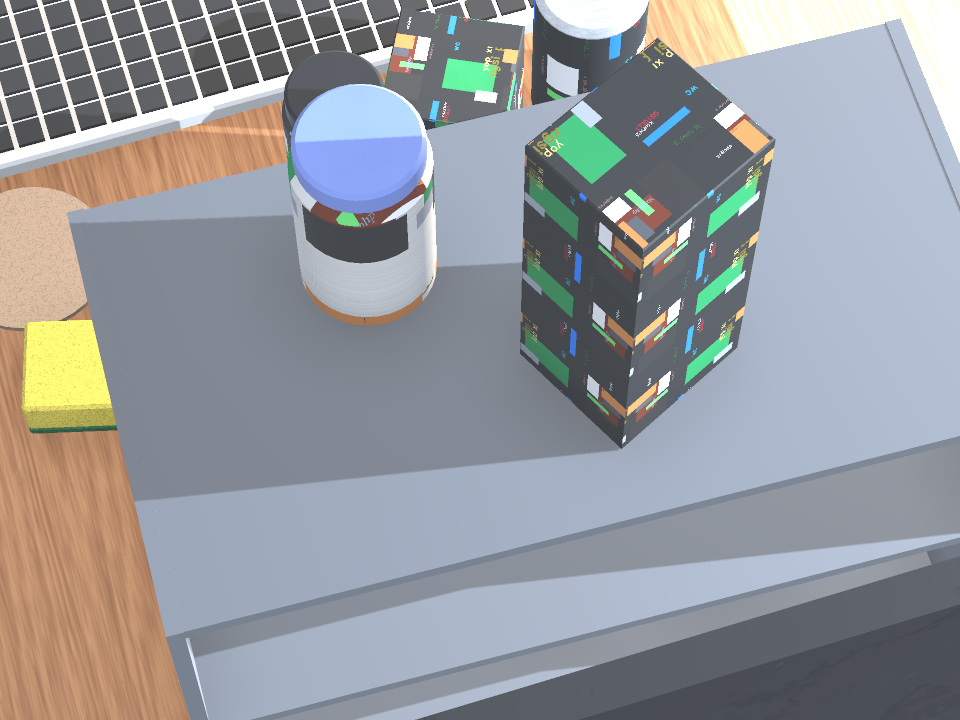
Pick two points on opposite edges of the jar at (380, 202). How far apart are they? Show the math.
Real span ≈ 6.2 cm
Edge pixels: (293, 209), (434, 199)
Span in pixels = sqrt((434 - 293)^2 + (209 - 199)^2) = 141 px
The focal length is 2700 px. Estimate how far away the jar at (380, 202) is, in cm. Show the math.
Depth = focal length * real span / span in pixels = 2700 * 6.2 / 141 = 118.7 cm
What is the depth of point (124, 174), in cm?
162.6
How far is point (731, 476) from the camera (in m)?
1.234
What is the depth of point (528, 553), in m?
1.362
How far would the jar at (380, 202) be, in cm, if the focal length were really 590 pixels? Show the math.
Depth = focal length * real span / span in pixels = 590 * 6.2 / 141 = 25.9 cm
